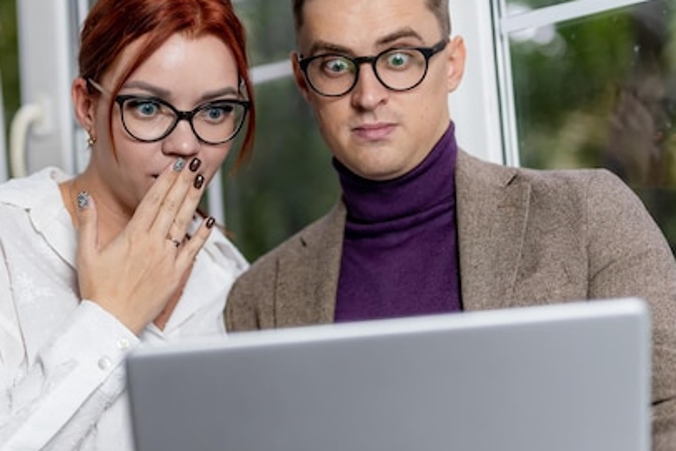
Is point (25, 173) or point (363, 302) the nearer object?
point (363, 302)

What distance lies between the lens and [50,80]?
2436mm

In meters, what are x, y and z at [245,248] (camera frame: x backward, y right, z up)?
(-2.27, -0.16, -0.04)

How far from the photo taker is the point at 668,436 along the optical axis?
137 cm

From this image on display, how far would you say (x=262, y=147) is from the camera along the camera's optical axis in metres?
2.23

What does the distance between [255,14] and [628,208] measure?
875 mm

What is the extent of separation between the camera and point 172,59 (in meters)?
1.73

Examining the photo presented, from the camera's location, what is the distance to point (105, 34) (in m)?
1.76

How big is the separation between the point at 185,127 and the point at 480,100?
1.58 feet

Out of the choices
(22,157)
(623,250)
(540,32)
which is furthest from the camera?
(22,157)

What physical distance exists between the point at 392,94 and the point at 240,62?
0.25m

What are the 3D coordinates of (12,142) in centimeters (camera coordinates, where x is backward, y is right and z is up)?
(-238, -61, 16)

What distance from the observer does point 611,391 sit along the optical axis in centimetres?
96

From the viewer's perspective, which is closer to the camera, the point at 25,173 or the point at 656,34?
the point at 656,34

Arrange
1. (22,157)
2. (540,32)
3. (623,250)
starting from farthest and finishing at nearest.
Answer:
(22,157), (540,32), (623,250)

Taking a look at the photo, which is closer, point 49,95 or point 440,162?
point 440,162

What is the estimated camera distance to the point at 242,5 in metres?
2.25

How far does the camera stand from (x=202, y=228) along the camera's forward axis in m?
1.77

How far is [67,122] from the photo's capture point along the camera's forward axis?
7.89ft

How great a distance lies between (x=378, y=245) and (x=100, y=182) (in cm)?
41

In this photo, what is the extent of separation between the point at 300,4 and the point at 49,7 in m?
0.87

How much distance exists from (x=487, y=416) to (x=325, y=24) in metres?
0.83

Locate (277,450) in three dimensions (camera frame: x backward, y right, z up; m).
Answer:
(-1.04, -0.05, -0.18)
